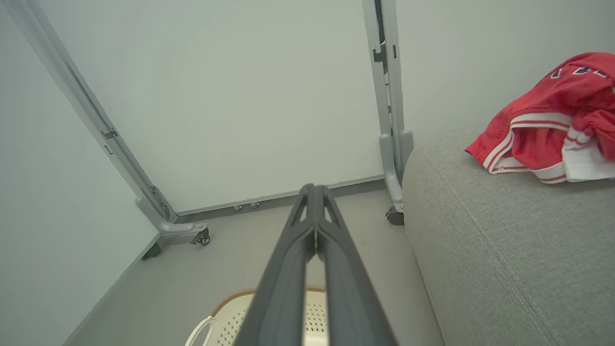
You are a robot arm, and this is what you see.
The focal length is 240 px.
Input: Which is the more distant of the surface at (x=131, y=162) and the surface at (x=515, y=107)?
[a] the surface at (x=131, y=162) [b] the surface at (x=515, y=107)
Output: [a] the surface at (x=131, y=162)
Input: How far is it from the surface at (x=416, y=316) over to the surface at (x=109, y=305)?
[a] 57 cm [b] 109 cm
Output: [b] 109 cm
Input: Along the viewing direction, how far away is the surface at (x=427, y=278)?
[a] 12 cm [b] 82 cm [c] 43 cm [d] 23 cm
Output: [c] 43 cm
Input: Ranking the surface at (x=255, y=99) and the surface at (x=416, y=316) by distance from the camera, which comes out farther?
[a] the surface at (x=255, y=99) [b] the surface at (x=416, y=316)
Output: [a] the surface at (x=255, y=99)
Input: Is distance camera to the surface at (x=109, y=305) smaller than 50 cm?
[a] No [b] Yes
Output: [a] No
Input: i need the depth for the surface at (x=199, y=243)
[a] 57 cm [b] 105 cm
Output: [b] 105 cm
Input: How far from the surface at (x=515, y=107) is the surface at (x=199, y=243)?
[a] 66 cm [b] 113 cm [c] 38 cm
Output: [b] 113 cm
